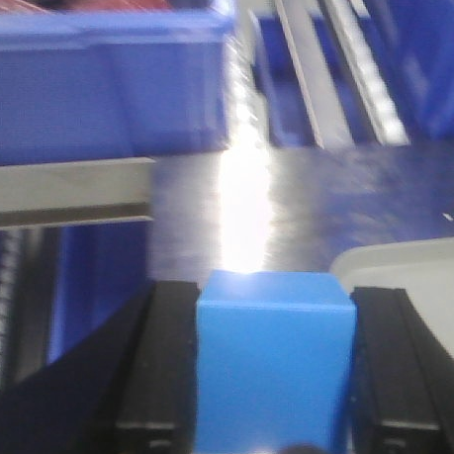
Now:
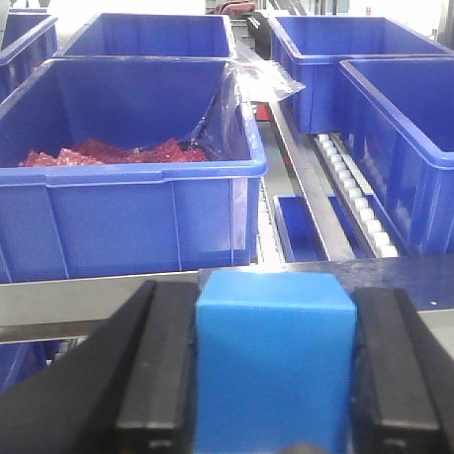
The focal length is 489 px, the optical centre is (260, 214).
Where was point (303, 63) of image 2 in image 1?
out of view
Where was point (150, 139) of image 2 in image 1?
out of view
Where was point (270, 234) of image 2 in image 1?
[245, 100]
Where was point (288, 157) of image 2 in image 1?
out of view
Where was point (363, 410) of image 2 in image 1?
on the gripper
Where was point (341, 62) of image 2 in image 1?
out of view
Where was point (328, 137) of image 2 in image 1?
out of view
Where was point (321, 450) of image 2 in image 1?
moved
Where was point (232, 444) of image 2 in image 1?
moved
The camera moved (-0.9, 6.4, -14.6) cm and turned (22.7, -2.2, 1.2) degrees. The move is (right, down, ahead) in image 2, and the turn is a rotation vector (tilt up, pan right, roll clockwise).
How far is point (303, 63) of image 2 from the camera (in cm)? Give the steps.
Same point in image 1: out of view, so can't triangulate
Depth by eye: about 97.0 cm
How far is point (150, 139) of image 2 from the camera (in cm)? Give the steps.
Same point in image 1: out of view, so can't triangulate
Depth by eye: about 97.9 cm
